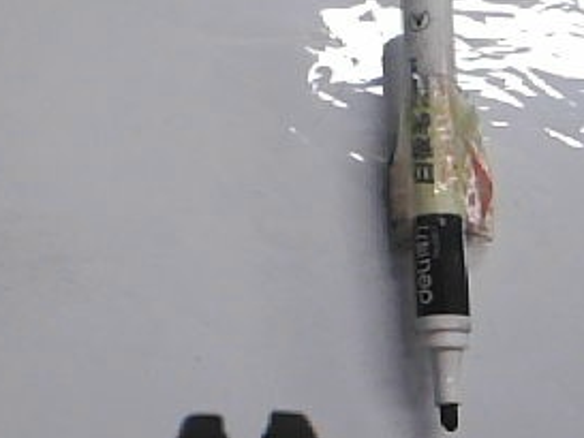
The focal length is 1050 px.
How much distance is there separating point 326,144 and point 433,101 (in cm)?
4.0

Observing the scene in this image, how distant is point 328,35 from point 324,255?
2.83 inches

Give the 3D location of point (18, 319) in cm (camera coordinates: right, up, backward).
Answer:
(-7.7, -2.8, -29.5)

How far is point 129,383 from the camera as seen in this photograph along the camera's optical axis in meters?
0.29

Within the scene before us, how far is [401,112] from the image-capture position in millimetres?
299

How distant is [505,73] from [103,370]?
0.498 feet

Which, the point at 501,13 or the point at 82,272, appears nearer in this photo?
the point at 82,272

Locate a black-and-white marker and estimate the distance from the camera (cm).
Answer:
[431, 223], 28.5 cm

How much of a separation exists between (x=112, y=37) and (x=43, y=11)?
23mm

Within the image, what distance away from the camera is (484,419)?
29.6cm

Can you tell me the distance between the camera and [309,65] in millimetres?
326

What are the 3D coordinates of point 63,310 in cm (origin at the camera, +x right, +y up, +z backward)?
(-6.5, -2.6, -29.7)

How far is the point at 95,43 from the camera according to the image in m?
0.32

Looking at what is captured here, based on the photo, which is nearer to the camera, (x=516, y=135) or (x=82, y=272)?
(x=82, y=272)

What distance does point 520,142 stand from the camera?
0.32 metres

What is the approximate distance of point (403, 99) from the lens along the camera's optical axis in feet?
0.98

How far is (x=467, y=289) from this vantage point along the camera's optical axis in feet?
0.93
